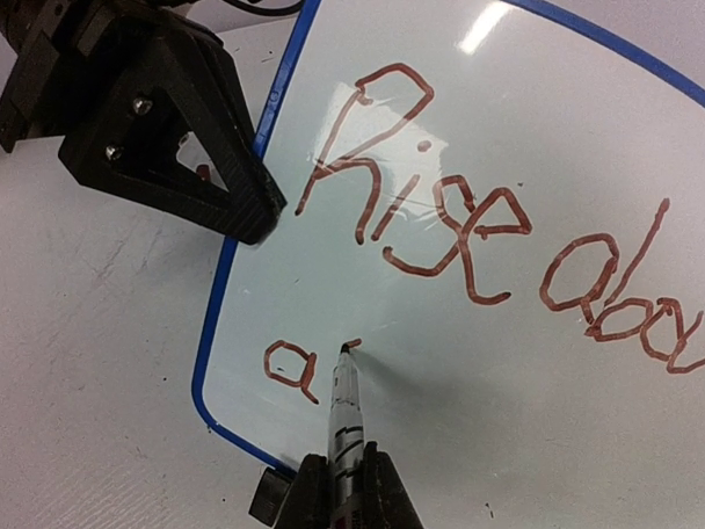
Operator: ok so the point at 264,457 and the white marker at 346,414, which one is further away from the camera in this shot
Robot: That's the point at 264,457.
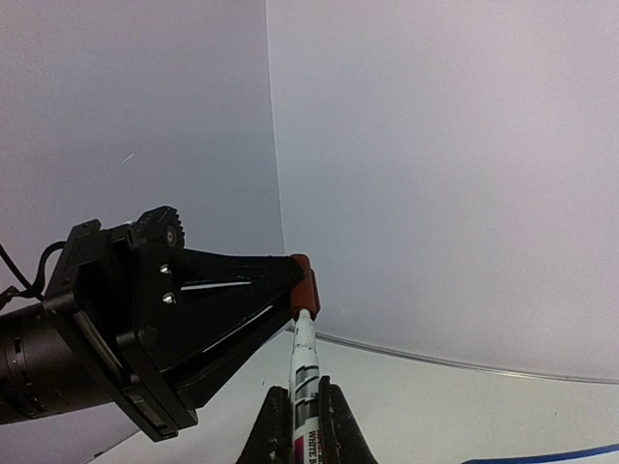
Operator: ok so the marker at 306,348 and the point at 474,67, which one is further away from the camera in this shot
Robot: That's the point at 474,67.
